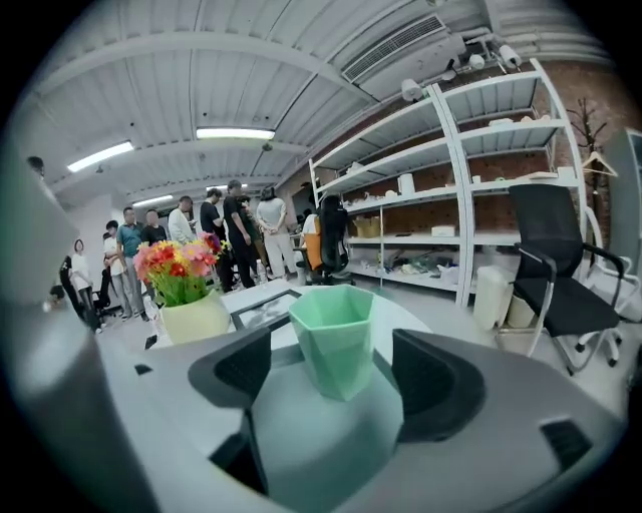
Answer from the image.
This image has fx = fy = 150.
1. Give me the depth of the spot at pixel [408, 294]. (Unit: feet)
roughly 5.3ft
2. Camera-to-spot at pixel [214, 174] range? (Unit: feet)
roughly 12.4ft
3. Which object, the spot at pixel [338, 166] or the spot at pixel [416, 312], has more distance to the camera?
the spot at pixel [338, 166]
